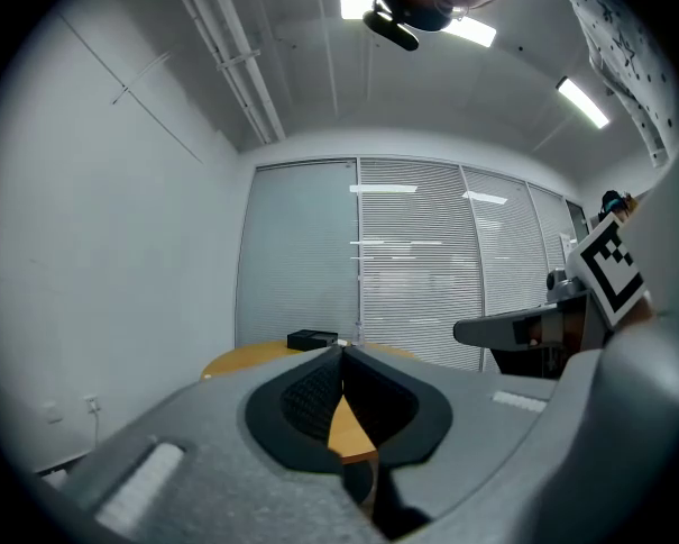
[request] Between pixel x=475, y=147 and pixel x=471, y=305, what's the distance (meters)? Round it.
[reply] Roughly 1.9 m
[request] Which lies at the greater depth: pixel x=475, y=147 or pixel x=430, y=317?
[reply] Pixel x=475, y=147
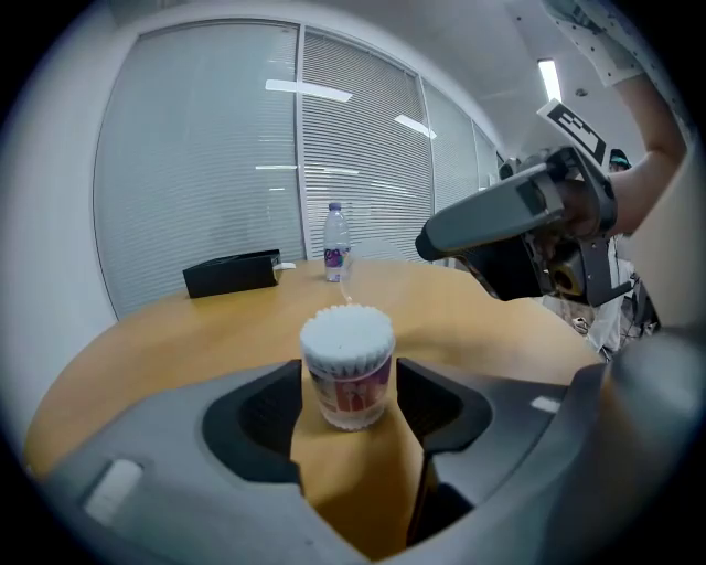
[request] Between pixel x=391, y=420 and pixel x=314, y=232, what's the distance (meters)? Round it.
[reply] Roughly 0.8 m
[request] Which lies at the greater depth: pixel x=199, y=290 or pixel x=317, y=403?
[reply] Pixel x=199, y=290
